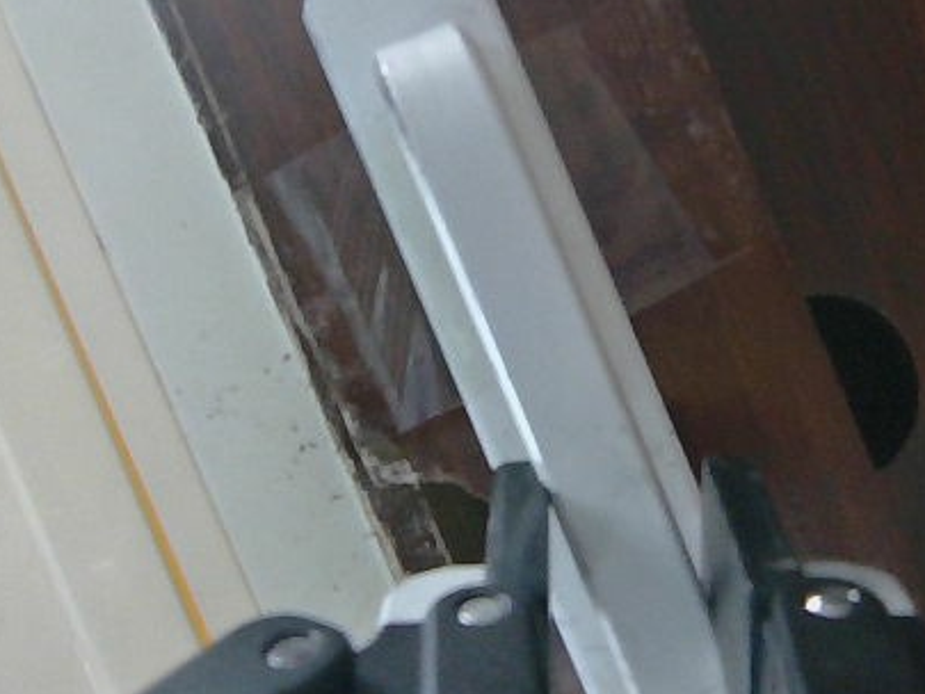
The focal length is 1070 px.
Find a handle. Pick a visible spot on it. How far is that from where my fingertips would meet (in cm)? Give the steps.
Where the fingertips would meet: at (630, 493), depth ≈ 15.9 cm
Handle: at (535, 352), depth ≈ 14.8 cm
Forward = object depth − fingertip depth = 14.8 − 15.9 = -1.1 cm
Right of the fingertips ≈ -1.4 cm
Down from the fingertips ≈ -2.2 cm
Distance = √(forward² + right² + down²) = √((-1.1)² + (-1.4)² + (-2.2)²) = 2.8 cm
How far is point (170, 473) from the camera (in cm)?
21.4
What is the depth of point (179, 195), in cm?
21.3
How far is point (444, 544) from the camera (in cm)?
20.8
